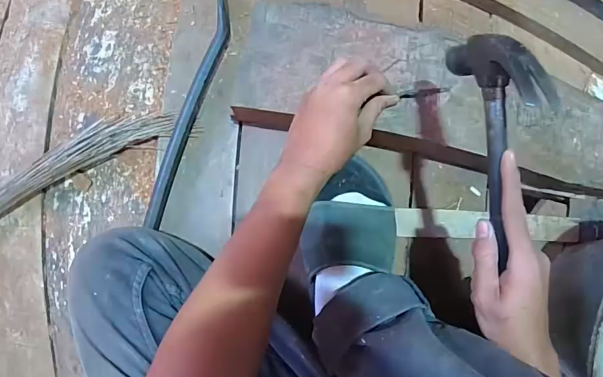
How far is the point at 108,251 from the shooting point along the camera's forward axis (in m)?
0.349

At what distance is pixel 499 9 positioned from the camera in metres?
0.501

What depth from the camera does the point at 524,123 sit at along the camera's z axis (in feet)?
1.392

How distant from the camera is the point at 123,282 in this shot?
0.337 meters

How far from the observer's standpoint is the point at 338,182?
44.3cm

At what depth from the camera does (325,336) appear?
1.219 feet

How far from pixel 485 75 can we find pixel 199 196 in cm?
35.4

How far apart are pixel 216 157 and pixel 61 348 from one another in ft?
1.170

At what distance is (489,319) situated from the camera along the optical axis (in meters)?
0.278

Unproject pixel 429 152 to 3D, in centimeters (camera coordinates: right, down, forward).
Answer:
(15.1, -4.6, 46.7)

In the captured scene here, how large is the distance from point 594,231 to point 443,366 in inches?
17.19

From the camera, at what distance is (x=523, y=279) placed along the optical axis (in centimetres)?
26.7

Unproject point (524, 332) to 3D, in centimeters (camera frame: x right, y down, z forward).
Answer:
(17.4, 10.7, 26.6)

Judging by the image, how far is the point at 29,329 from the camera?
477 mm

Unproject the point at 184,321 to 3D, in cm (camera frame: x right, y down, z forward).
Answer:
(-7.9, 8.3, 24.8)
